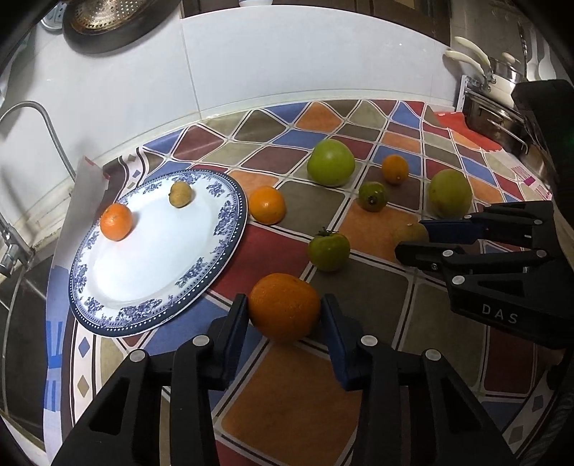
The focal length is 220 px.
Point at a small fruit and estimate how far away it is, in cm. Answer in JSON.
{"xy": [329, 248], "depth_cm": 14.4}
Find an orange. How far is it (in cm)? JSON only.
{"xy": [283, 303], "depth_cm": 10.3}
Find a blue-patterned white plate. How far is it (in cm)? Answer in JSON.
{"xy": [128, 285], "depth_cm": 15.8}
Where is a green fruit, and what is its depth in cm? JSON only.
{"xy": [332, 161], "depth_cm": 19.6}
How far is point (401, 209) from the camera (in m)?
0.196
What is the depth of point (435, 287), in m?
0.137
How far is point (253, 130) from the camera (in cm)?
33.8
